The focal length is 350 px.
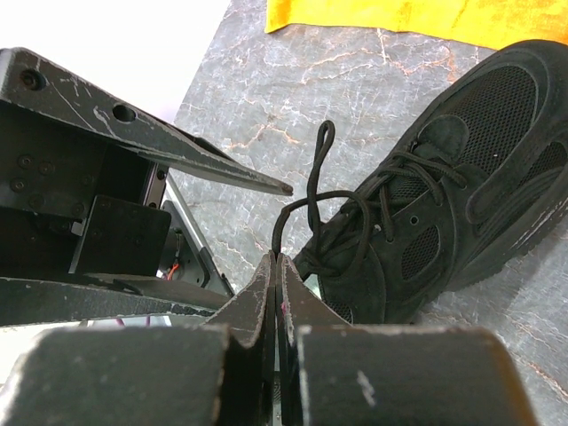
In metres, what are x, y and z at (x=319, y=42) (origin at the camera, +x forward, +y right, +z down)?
(0.397, 0.042, -0.198)

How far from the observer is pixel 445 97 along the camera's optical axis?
209mm

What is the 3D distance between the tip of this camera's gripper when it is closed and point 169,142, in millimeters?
70

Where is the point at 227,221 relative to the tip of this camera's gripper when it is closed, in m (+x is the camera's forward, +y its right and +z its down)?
(0.302, -0.069, -0.011)

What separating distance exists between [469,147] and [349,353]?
17.7 cm

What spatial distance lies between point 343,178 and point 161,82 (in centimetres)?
48.9

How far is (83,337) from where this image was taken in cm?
3.4

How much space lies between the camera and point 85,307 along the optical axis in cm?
14.4

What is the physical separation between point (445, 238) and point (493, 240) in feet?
0.121

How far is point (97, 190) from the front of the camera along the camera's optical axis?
0.172 meters

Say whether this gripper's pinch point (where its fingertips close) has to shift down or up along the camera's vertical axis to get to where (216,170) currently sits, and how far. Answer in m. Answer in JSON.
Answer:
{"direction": "up", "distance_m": 0.040}

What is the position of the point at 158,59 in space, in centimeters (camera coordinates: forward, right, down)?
(63.2, -22.7, -28.3)

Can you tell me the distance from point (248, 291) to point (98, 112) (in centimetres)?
10.0

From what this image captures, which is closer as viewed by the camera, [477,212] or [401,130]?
[477,212]

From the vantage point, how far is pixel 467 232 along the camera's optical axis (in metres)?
0.176

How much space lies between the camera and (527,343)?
20.0cm

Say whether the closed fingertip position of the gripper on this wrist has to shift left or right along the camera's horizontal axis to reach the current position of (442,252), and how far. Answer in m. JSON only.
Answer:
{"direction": "right", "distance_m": 0.084}

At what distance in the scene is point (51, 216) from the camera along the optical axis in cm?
16.2

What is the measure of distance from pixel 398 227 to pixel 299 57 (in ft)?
1.041

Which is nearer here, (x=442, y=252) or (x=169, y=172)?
(x=442, y=252)

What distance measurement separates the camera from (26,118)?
138 millimetres

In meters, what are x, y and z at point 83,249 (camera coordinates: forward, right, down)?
(0.166, -0.095, 0.017)

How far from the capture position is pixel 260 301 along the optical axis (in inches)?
3.64

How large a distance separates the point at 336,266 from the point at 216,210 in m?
0.324

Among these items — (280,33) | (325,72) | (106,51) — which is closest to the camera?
(325,72)

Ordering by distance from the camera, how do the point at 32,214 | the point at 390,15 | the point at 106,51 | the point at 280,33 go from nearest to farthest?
the point at 32,214 < the point at 390,15 < the point at 280,33 < the point at 106,51
